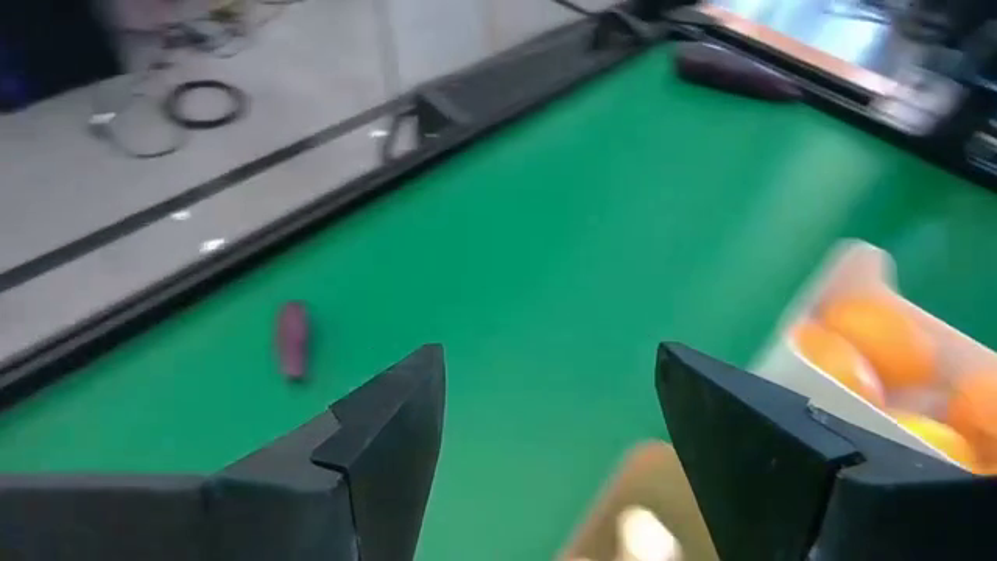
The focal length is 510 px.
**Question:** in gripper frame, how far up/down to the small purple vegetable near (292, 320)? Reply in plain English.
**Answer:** The gripper's vertical error to the small purple vegetable near (292, 320), expressed in its own frame, is 8.4 centimeters down.

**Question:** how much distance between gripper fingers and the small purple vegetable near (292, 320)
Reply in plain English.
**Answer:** The Euclidean distance from the gripper fingertips to the small purple vegetable near (292, 320) is 27.9 centimeters.

